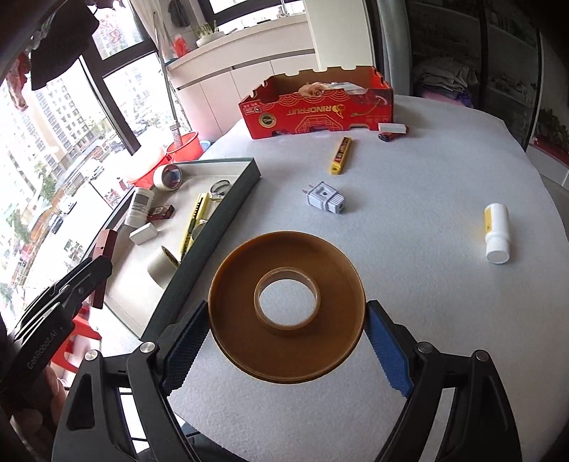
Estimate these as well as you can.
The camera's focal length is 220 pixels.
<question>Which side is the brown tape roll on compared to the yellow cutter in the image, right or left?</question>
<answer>right</answer>
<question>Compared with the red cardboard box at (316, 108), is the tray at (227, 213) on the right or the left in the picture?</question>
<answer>left</answer>
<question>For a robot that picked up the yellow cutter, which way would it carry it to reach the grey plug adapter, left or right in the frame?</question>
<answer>right</answer>
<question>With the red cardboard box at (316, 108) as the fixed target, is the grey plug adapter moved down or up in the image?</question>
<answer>up</answer>
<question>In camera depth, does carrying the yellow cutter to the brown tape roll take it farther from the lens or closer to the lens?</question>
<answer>closer</answer>
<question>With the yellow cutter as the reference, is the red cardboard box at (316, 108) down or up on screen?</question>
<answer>up</answer>
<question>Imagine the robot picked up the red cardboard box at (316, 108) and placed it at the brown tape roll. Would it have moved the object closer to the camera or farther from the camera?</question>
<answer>closer</answer>
